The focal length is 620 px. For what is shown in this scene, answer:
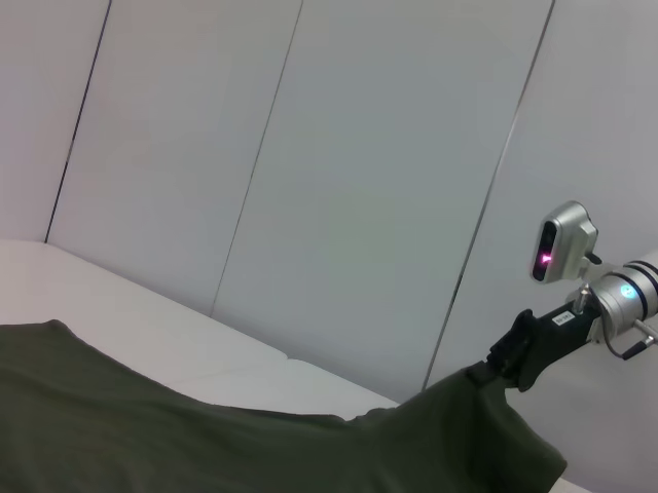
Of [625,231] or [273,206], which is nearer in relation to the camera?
[625,231]

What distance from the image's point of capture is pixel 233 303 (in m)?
1.03

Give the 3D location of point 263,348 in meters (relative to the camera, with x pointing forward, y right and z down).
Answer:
(0.948, -0.088, 0.149)

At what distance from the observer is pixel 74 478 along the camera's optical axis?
452 mm

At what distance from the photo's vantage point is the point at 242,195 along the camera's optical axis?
102.7 centimetres

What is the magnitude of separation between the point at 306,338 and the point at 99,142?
52.3 cm

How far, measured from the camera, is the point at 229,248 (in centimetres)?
103.3

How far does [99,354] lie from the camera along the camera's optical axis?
2.281 ft

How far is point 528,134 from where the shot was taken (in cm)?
85.7

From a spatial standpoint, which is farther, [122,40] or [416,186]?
[122,40]

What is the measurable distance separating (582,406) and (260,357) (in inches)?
17.05

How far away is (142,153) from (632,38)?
77.4cm

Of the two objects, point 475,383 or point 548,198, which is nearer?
point 475,383

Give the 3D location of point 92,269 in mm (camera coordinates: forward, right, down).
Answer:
(1080, -394, 33)

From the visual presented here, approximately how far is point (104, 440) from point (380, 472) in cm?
25.2

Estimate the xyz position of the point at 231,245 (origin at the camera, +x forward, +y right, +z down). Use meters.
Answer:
(1.033, -0.149, -0.007)

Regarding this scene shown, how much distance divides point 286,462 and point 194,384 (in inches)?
7.65

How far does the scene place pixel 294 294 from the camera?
984 millimetres

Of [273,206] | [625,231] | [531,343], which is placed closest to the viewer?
[531,343]

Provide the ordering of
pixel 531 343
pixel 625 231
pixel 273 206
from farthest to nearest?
pixel 273 206 > pixel 625 231 > pixel 531 343

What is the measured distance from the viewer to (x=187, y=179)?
106.6cm

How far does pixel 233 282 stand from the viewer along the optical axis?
1028 mm

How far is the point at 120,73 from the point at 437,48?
22.02 inches
